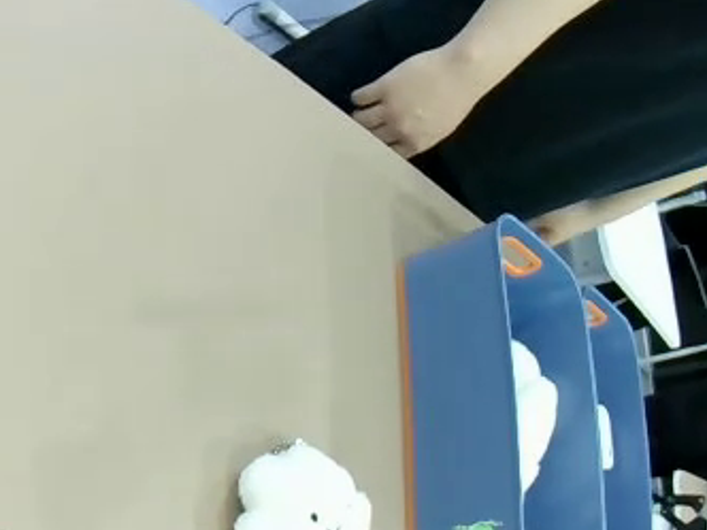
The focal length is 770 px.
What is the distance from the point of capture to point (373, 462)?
527 mm

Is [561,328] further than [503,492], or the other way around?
[561,328]

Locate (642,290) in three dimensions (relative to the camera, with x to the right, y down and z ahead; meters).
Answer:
(0.561, 0.039, 1.432)

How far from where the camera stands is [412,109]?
66.4 cm

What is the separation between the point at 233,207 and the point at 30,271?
0.159m

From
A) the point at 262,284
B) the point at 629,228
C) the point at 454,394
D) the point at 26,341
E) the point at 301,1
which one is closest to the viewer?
the point at 26,341

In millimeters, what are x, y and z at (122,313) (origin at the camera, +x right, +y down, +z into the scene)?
(-116, 24, 378)

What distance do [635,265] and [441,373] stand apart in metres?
0.999

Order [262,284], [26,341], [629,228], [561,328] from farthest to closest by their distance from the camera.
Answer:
[629,228] > [561,328] > [262,284] > [26,341]

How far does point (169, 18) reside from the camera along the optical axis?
0.472 metres

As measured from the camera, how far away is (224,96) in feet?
1.630

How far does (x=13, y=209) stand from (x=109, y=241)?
0.191 ft

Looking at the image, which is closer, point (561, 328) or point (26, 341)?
point (26, 341)

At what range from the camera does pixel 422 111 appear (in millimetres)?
663

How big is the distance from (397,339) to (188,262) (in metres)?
0.215

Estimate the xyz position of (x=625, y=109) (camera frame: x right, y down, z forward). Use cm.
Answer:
(26.3, -15.2, 70.8)

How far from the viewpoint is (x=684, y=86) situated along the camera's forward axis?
680mm

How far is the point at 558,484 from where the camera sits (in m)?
0.670

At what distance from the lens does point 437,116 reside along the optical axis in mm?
666

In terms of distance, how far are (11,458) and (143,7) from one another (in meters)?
0.289

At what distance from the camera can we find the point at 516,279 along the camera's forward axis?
0.711m

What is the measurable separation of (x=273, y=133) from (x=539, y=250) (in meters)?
0.271

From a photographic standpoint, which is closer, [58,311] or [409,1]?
[58,311]
